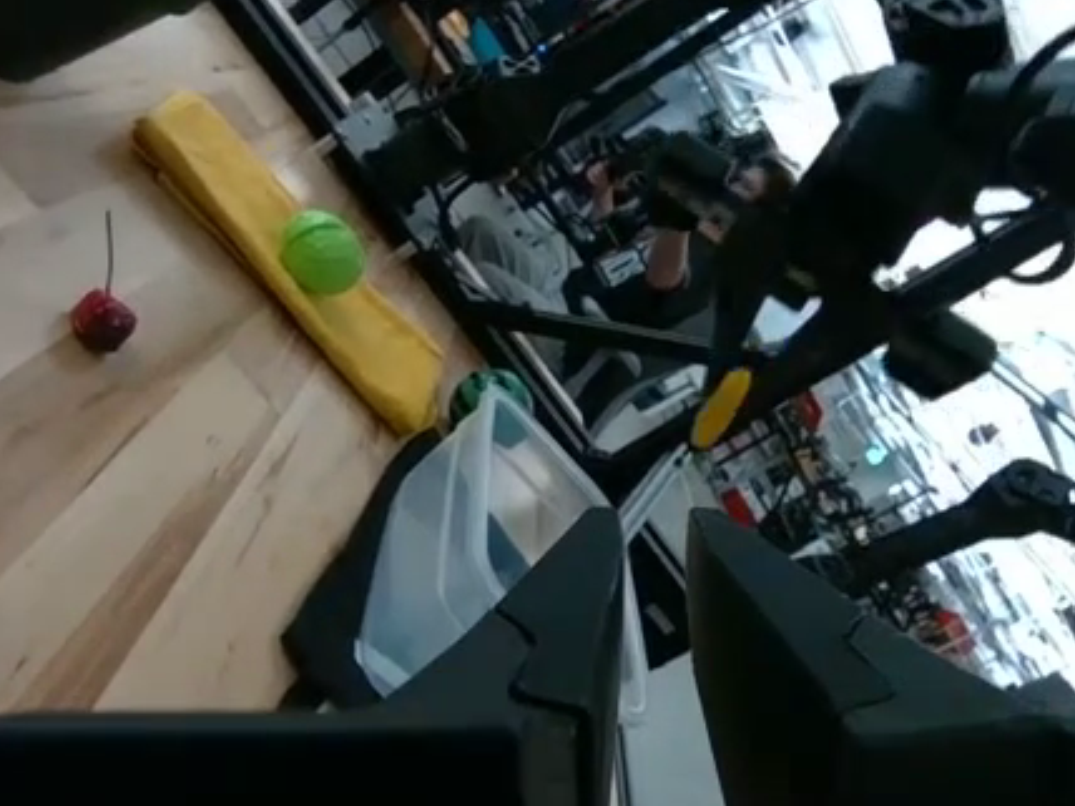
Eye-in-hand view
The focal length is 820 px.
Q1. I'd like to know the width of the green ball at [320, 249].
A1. approx. 4.8 cm

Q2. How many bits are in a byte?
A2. Eight bits

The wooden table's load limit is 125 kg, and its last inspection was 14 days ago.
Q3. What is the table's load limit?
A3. The table's load limit is 125 kg.

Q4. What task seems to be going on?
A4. A robot seems to be set up to handle small objects on a wooden table, perhaps to put them in a container.

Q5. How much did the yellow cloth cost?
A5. I can't tell the yellow cloth's price from the photo.

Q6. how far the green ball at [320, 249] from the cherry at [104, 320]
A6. approx. 18.3 cm

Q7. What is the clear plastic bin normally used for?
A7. It is normally used for storing or carrying things.

